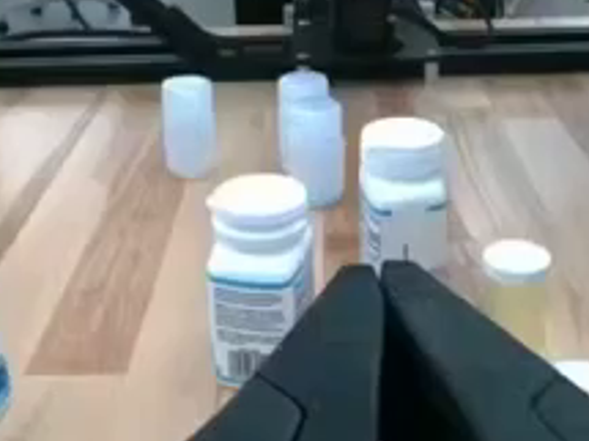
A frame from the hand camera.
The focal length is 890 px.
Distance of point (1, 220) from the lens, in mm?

Maybe 549 mm.

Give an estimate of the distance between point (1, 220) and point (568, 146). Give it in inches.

Around 15.1 in.

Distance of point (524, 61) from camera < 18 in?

No

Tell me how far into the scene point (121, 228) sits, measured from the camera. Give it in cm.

That's 53.2 cm.

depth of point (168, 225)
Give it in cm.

The camera is 53.4 cm from point (168, 225).

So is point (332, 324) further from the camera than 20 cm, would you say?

No

